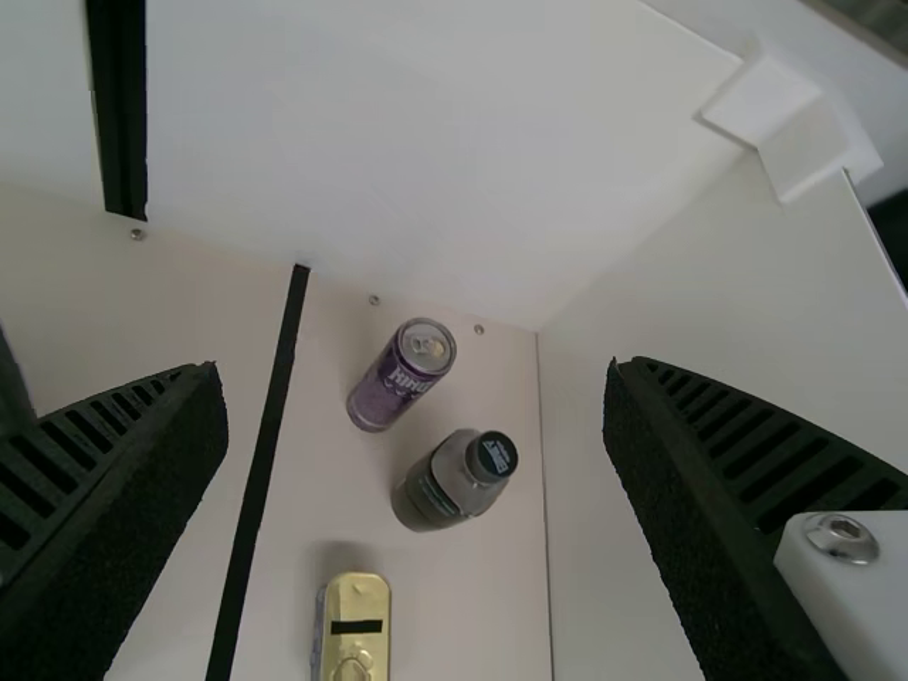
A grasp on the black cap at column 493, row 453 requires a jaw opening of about 3.9 cm.
